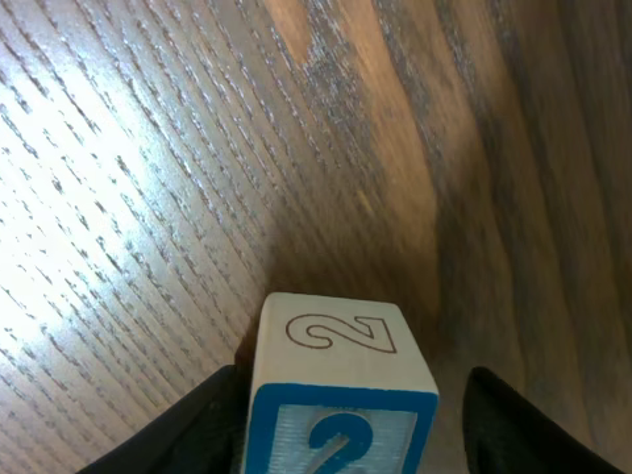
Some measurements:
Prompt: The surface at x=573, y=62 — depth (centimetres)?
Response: 7.9 centimetres

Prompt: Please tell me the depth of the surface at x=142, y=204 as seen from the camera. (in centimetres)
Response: 8.5 centimetres

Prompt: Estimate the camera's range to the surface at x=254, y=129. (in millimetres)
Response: 82 millimetres

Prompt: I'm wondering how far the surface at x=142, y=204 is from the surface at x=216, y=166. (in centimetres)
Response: 1.6 centimetres

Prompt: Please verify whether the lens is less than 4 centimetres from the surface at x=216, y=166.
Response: no

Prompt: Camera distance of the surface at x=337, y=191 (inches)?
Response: 3.4 inches

